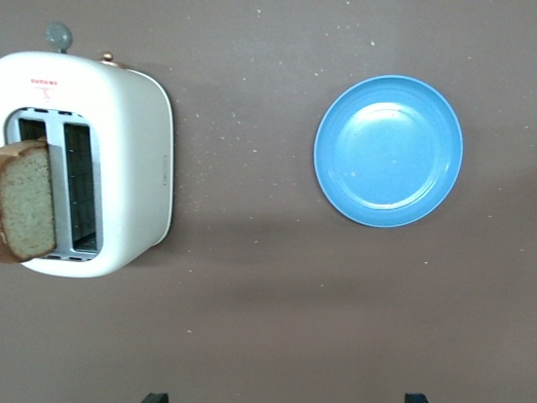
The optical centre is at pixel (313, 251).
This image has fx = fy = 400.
Query: How is the slice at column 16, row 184 positioned relative to the gripper's fingertips? Answer with x, y, z in metres, where the camera axes are x right, y up, z backward.
Result: -0.248, 0.120, -0.179
Query: What translation vector, in metres, points from the camera to the toaster? Axes: x right, y up, z backward.
Result: -0.199, 0.128, -0.373
